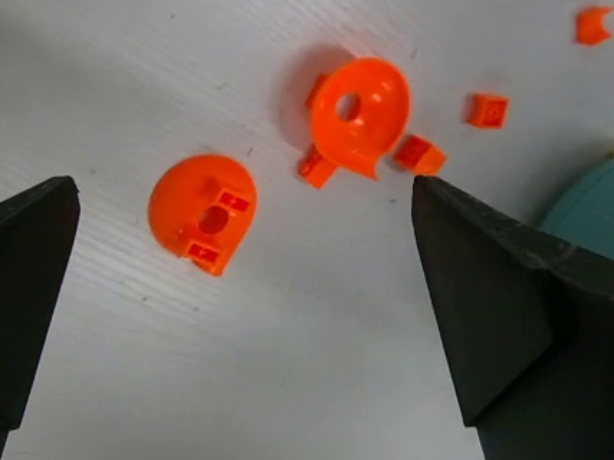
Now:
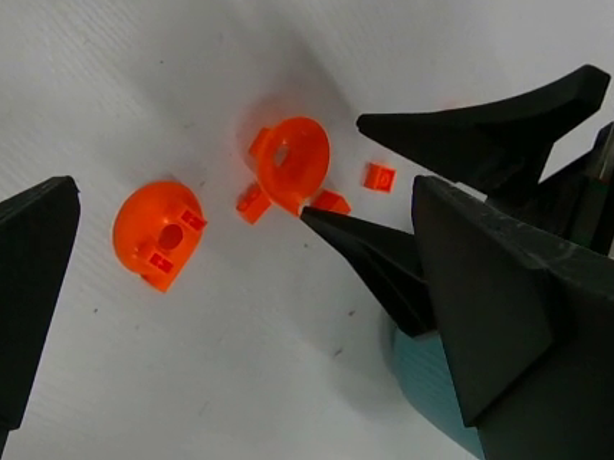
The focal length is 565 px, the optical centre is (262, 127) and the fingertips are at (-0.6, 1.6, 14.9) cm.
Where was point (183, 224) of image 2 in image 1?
[223, 206]
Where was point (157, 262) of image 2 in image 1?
[198, 250]
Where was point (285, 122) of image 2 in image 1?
[346, 68]
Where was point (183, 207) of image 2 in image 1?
[221, 188]
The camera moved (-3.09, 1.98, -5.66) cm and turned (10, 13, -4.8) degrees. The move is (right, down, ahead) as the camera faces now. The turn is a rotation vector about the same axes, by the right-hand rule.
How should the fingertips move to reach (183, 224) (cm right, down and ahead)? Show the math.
Match in image 1: (223, 206)
Lens distortion: small
With the camera's turn undone = (223, 206) rotated by (-10, -13, 4.8) degrees = (74, 307)
Shift in x = 74 - 183 = -109 px
Pixels from centre = 74 - 262 = -188 px
Depth = (focal length * move right - pixels from centre * move ahead) / shift = (565 * (-3.09) - (-188) * (-5.66)) / (-109) = (-1745.85 - 1064.08) / (-109) = -2809.93 / (-109) = 25.8 cm
Right of the camera = (x - centre x) * depth / focal length = (183 - 262) * 25.8 / 565 = -3.6 cm
Down from the camera = (y - centre y) * depth / focal length = (224 - 127) * 25.8 / 565 = 4.4 cm
Offset = (right, down, depth) - fingertips = (-3.6, 4.4, 25.8) - (-0.6, 1.6, 14.9) = (-3.0, 2.8, 10.9) cm
If I closed now, would that point be between the fingertips? no
